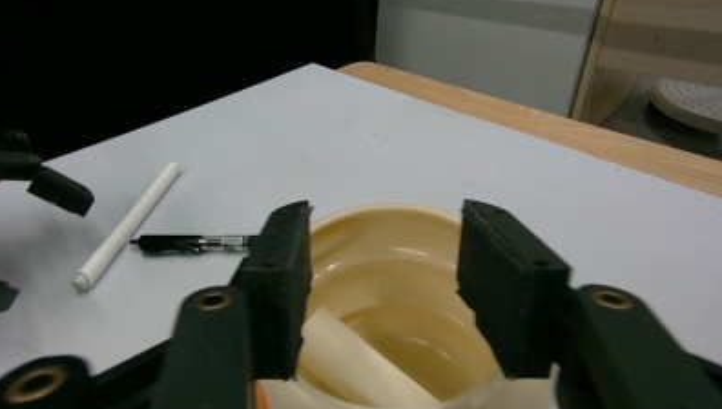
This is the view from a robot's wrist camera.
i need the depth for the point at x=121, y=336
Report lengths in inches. 9.1 in.
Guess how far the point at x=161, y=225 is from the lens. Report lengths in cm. 31.4 cm.
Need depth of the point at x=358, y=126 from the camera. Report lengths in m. 0.424 m.
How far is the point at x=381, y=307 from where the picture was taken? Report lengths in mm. 188 mm.
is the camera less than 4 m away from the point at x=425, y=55 Yes.
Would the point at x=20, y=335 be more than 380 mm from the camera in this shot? No.
